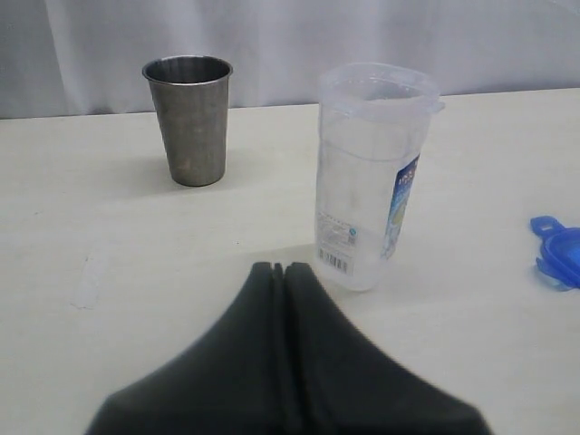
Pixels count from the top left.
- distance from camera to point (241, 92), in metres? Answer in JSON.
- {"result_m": 0.683}
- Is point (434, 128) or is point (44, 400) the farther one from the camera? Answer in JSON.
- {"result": "point (434, 128)"}
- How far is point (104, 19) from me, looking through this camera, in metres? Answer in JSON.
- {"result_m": 0.577}
